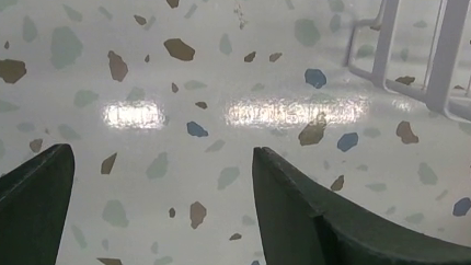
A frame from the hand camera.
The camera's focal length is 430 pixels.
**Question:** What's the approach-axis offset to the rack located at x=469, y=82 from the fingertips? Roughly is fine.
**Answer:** Around 0.11 m.

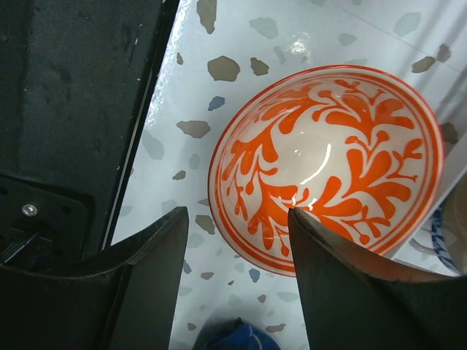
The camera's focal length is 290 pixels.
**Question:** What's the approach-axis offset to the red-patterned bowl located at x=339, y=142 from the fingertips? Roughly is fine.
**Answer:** Around 0.05 m.

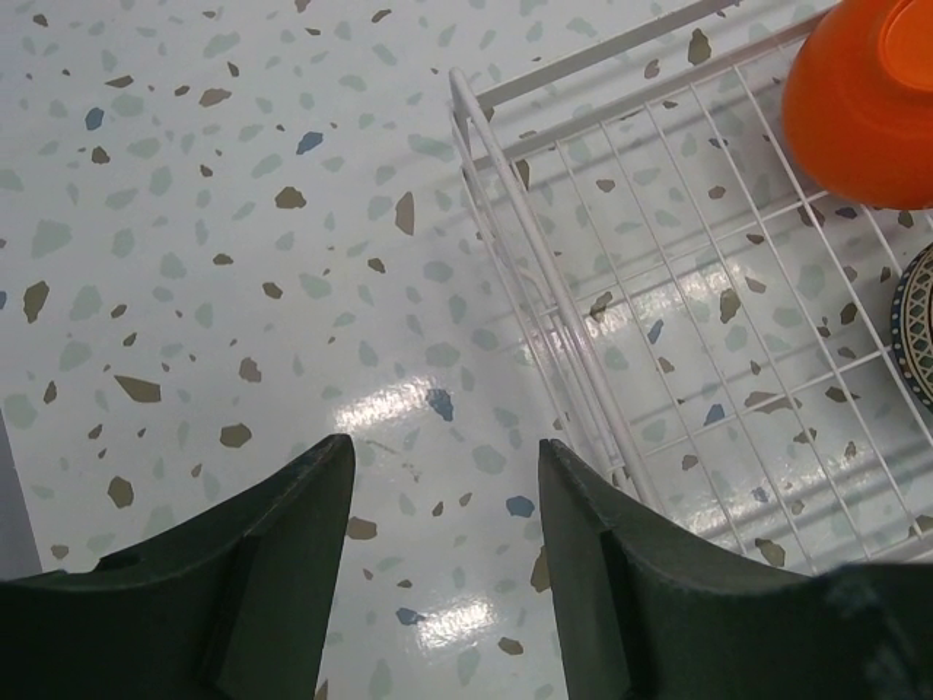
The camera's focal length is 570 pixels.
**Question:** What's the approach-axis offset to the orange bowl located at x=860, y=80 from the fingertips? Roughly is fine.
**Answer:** Around 0.17 m.

